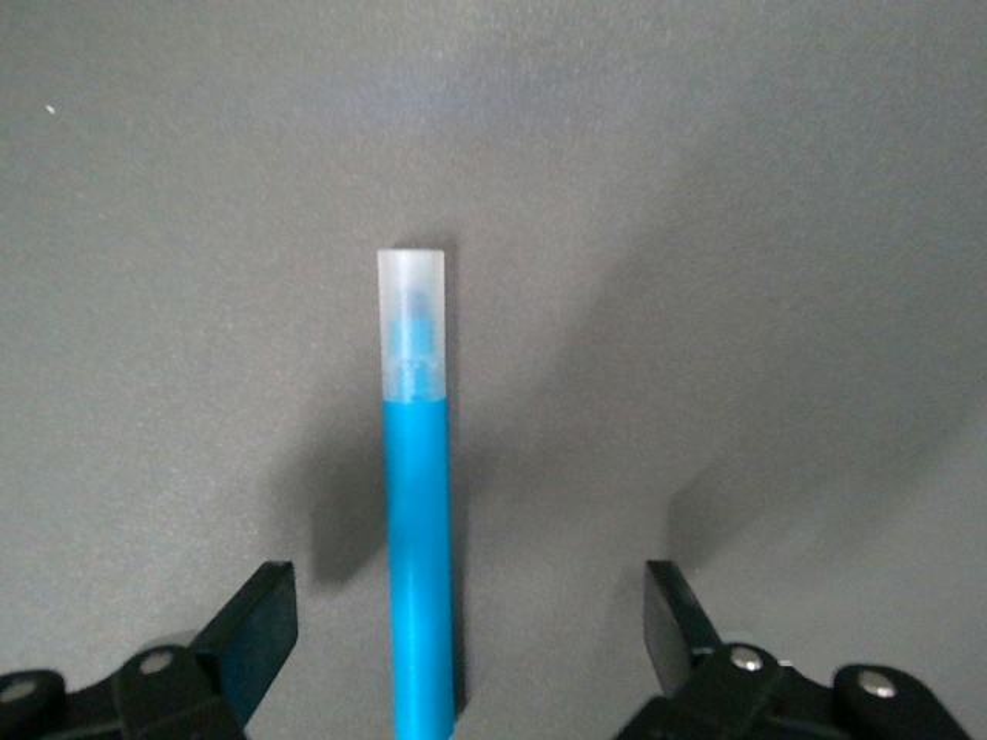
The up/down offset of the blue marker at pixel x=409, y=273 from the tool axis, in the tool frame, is 0.085 metres up.
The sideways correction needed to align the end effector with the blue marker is 0.009 metres to the left.
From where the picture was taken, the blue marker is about 0.134 metres away.
